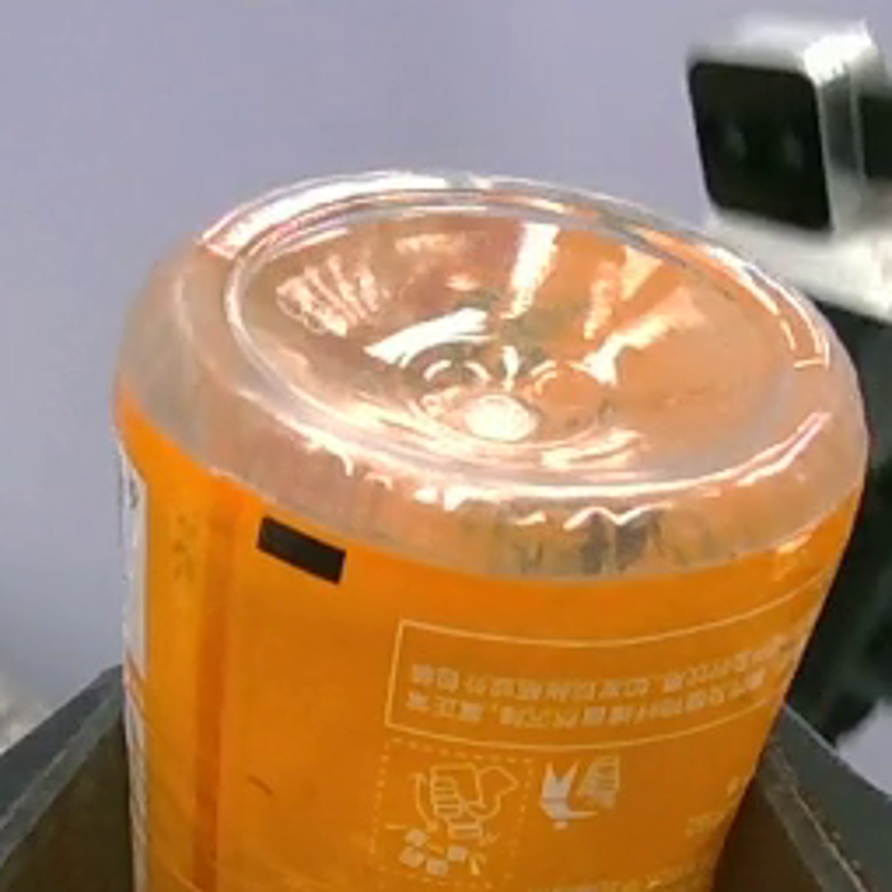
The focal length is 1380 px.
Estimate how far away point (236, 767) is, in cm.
10.4
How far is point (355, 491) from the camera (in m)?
0.09
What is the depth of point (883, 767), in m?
0.75
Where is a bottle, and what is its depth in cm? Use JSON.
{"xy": [491, 459], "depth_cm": 9.3}
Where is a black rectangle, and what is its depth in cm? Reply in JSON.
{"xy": [281, 543], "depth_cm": 9.0}
